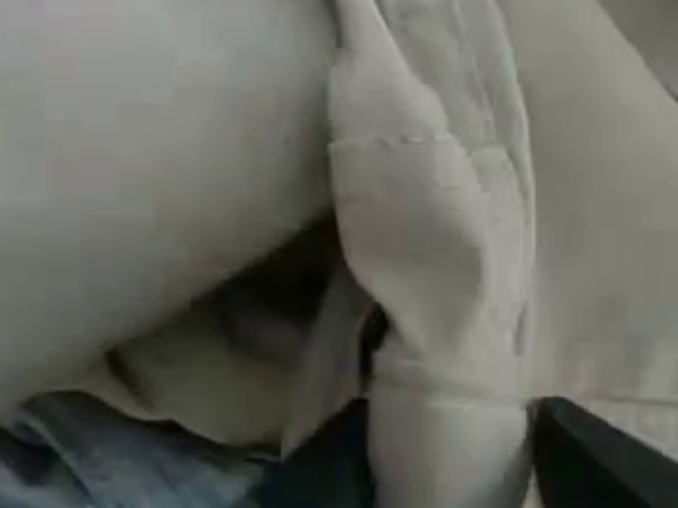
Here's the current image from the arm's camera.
- Distance of pixel <21, 320> from the lens?
- about 10.3 cm
- What's the camera's distance to pixel <357, 55>?
- about 10.2 cm
- Which is nearer to the camera, would you say: pixel <425, 466> or pixel <490, 164>?
- pixel <425, 466>
